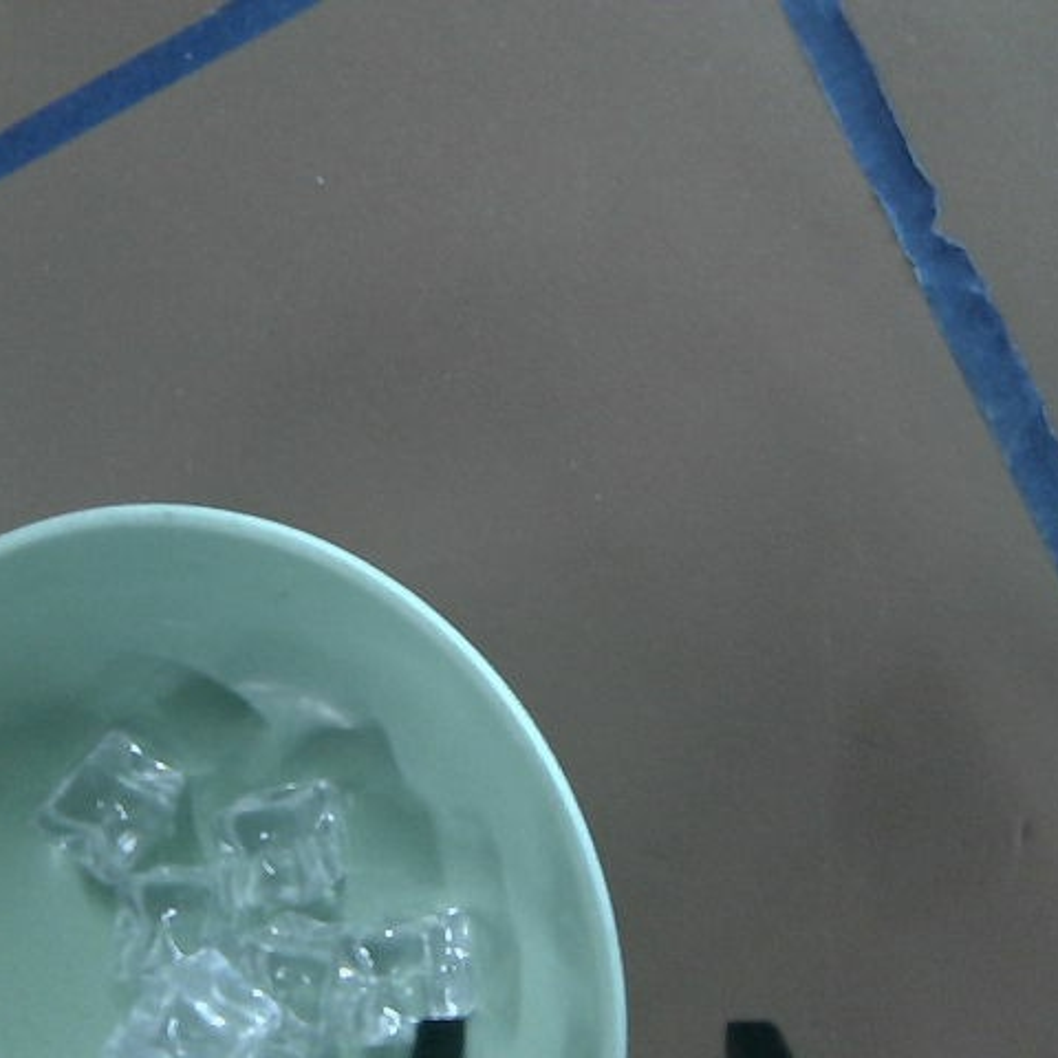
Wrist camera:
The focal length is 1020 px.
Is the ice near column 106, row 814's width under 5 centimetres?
Yes.
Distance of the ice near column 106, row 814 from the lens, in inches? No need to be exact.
7
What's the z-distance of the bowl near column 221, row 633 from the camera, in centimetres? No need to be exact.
17
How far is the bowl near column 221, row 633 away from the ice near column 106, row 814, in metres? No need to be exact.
0.05
